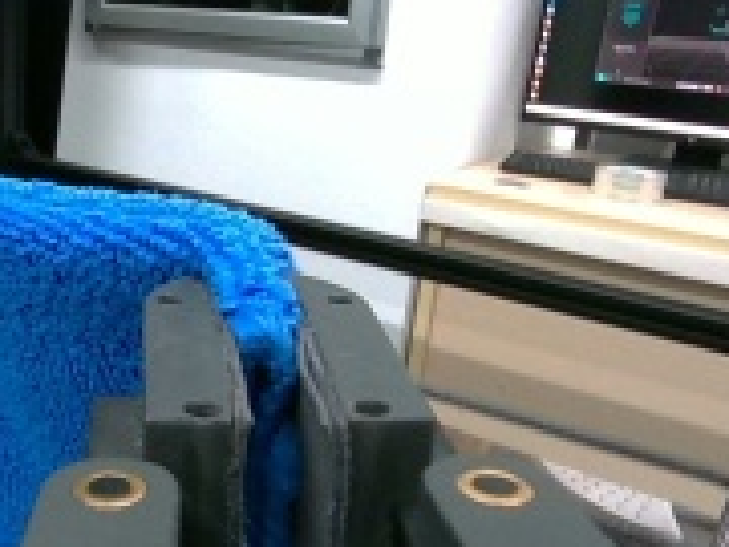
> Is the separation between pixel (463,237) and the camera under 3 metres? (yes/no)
yes
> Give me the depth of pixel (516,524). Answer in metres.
0.07 metres
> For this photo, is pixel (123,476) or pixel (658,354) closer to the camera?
pixel (123,476)
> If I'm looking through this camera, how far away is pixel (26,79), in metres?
1.48 metres
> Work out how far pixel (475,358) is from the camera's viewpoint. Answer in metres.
1.56 metres
